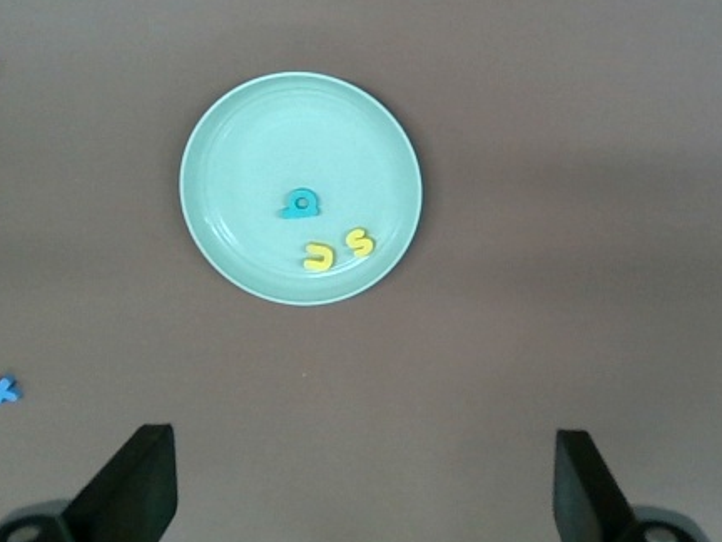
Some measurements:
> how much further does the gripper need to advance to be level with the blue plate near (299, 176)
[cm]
About 39.7 centimetres along the axis.
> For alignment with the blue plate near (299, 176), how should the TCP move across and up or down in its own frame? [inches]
Move the gripper 3.2 inches to the left and 1.6 inches up.
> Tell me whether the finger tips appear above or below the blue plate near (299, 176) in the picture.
In the picture, the finger tips are below the blue plate near (299, 176).
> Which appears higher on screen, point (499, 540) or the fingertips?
The fingertips are higher in the frame.
